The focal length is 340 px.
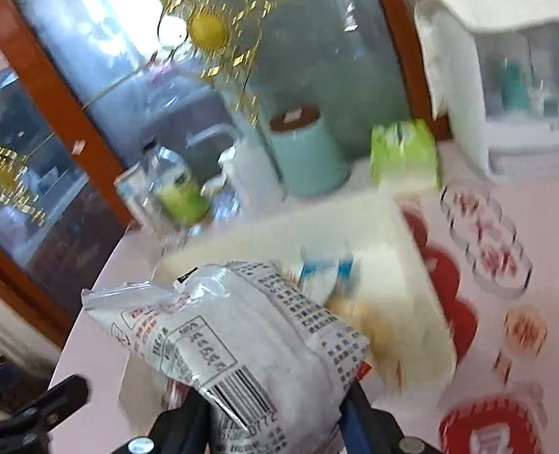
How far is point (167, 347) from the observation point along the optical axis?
0.09 meters

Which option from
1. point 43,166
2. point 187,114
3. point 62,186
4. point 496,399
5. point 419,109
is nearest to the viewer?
point 496,399

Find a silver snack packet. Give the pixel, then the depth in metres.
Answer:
(251, 350), 0.090 metres

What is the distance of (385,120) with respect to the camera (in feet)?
2.01

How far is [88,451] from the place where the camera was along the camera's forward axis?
33.3cm

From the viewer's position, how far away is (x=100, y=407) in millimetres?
388

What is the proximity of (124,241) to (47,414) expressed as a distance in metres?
0.70

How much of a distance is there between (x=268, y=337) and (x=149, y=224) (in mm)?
619

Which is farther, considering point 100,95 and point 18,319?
point 18,319

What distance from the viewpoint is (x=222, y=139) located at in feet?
2.13

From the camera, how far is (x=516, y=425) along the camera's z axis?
0.658 ft

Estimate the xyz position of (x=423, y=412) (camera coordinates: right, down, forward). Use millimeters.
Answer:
(127, 153, 236)

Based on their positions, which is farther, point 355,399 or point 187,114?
point 187,114

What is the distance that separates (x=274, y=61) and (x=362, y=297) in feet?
1.43

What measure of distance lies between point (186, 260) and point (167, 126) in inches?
12.92

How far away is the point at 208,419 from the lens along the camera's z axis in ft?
0.27

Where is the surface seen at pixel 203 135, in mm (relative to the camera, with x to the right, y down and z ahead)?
(-148, -187, 643)

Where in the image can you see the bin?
[415,278]

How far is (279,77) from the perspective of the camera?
57.5cm
